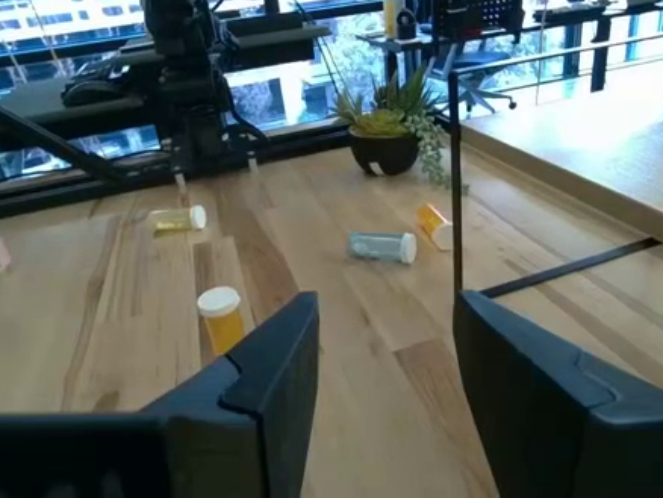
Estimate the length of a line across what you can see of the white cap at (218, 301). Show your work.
Actual size: about 2.7 cm
Edges: (199, 307), (240, 296)
Size in pixels = sqrt((240 - 199)^2 + (307 - 296)^2) = 42 px
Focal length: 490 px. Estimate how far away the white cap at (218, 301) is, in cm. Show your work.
Distance = focal length * actual size / size in pixels = 490 * 2.7 / 42 = 31.5 cm
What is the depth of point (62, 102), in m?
1.01
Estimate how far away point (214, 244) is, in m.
0.53
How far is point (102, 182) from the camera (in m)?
0.70
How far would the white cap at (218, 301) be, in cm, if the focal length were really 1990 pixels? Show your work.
Distance = focal length * actual size / size in pixels = 1990 * 2.7 / 42 = 127.9 cm
